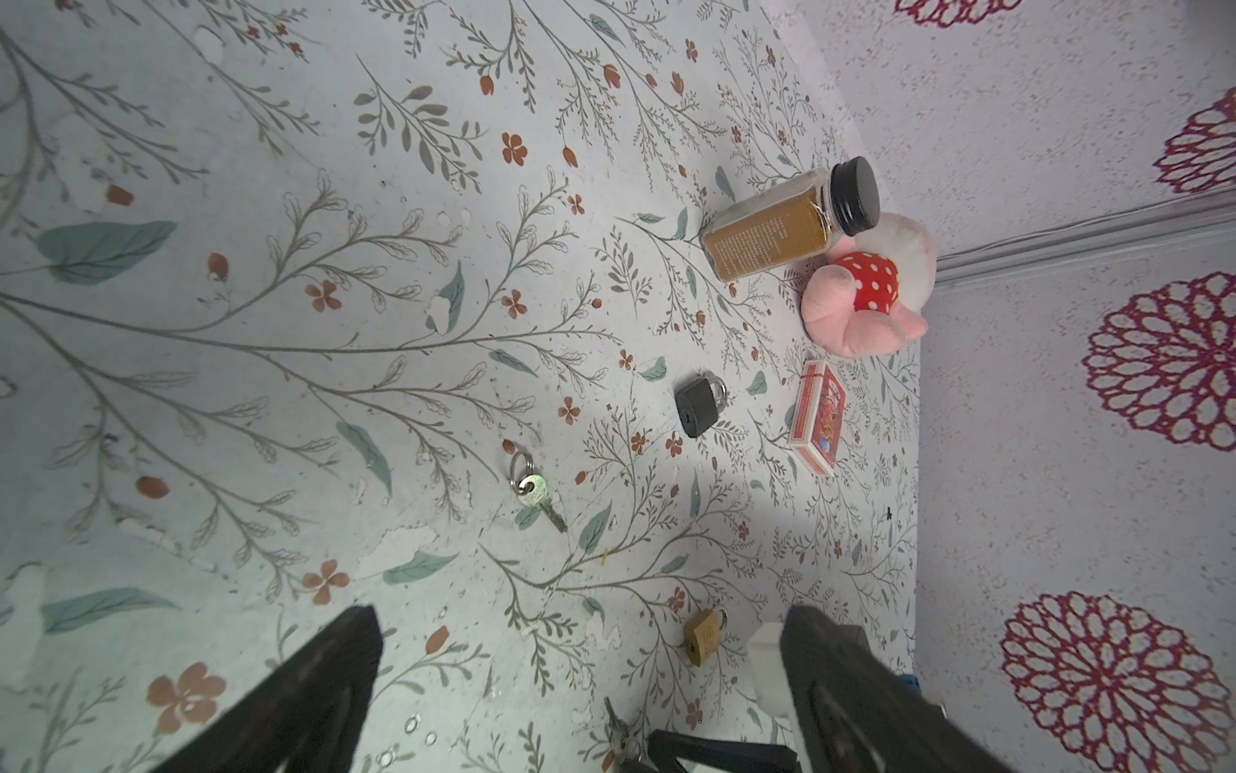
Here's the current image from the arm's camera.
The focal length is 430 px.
With the key at pixel <534, 487> as the reference, the spice jar at pixel <787, 223> lies to the right in the picture.
The spice jar at pixel <787, 223> is the target; the vertical direction the key at pixel <534, 487> needs to travel in the image is up.
